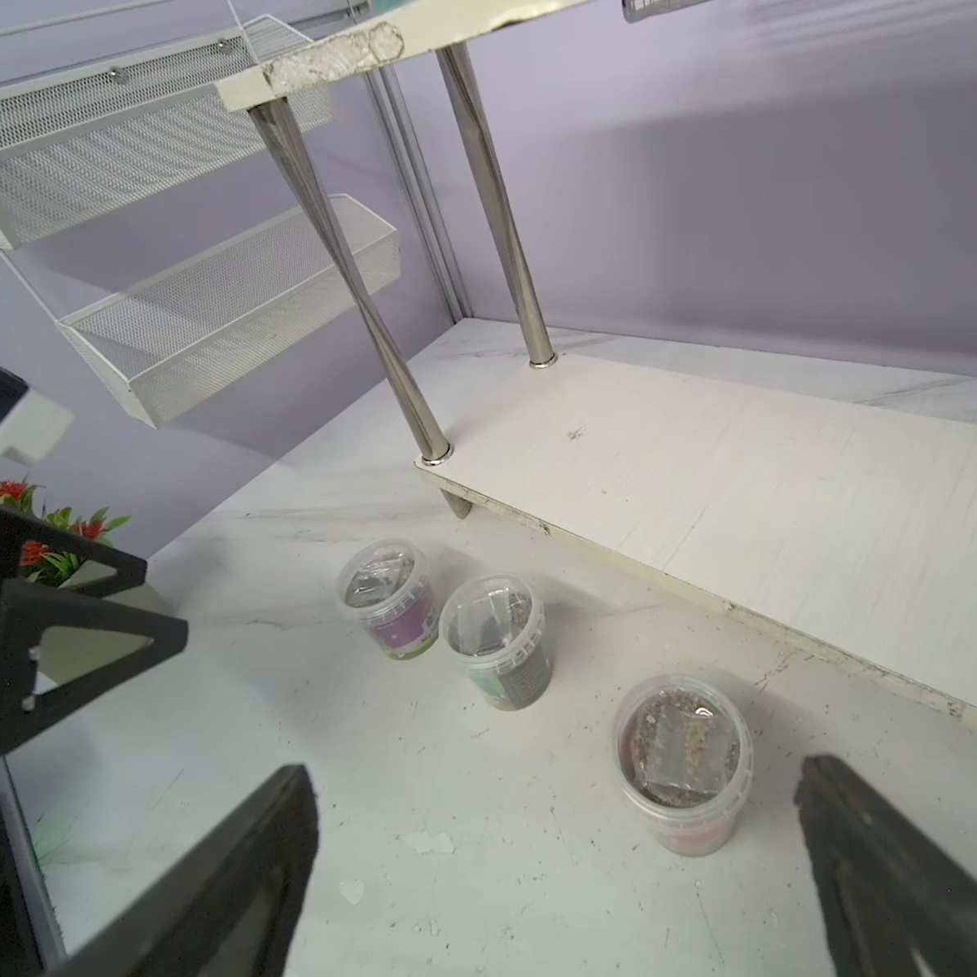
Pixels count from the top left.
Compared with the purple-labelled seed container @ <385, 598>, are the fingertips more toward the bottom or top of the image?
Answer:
bottom
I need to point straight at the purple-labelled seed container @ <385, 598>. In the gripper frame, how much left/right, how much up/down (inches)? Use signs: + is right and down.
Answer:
(-4.8, 6.3)
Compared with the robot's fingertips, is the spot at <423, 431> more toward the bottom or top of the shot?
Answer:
top
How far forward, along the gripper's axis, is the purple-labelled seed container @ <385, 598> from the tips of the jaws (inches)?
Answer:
9.9
